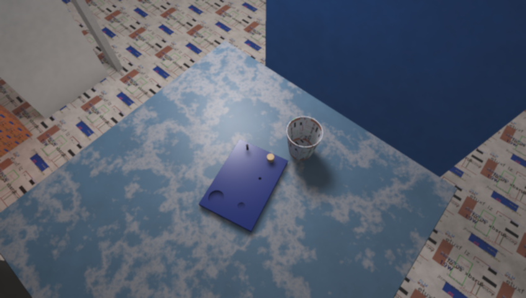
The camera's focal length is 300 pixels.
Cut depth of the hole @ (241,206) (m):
0.004
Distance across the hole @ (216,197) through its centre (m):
0.034
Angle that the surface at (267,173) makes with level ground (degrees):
0
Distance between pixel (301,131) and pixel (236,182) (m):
0.195
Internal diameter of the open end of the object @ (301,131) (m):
0.077
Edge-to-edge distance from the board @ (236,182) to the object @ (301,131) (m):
0.016
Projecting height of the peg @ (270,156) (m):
0.015
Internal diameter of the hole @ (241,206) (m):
0.016
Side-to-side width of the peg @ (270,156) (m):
0.017
